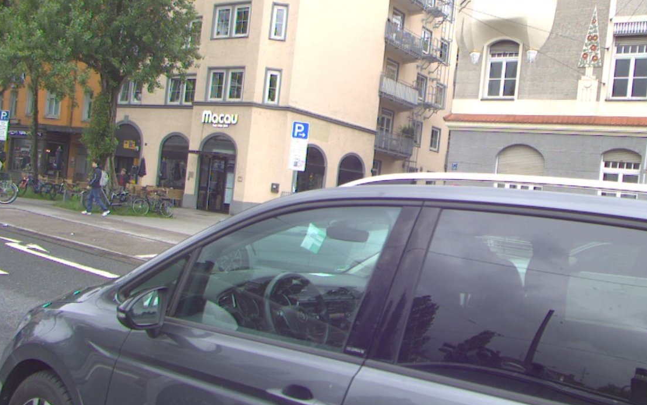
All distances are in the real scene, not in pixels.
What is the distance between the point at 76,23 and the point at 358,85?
1515 cm

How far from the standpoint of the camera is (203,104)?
98.4 ft

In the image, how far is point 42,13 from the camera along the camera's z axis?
19249 mm

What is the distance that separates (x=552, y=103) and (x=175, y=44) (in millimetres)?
13323

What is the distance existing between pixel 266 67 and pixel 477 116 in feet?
36.9

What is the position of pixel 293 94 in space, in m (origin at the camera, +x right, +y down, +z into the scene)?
(-1.30, -4.88, 27.86)

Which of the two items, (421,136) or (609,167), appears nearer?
(609,167)

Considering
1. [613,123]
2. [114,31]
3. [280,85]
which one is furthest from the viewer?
[280,85]

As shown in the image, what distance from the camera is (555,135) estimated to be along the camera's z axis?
760 inches

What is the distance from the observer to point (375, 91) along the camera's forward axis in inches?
1288

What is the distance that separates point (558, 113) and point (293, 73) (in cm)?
1306

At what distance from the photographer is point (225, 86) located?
96.1 ft

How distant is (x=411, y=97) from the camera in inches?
1389

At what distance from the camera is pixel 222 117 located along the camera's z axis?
1149 inches

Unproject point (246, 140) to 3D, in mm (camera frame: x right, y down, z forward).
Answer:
(-3519, -2792, 28152)

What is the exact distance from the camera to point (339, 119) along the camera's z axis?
30516 millimetres

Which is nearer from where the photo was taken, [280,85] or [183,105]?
[280,85]

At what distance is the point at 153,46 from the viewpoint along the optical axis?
21462mm

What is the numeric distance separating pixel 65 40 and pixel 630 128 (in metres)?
18.2

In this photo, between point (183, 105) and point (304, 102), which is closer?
point (304, 102)

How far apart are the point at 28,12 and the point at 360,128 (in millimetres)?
15894

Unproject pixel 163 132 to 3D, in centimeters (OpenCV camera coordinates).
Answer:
(-869, -372, 3387)

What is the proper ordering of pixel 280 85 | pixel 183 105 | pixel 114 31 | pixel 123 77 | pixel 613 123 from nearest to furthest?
pixel 613 123 < pixel 114 31 < pixel 123 77 < pixel 280 85 < pixel 183 105
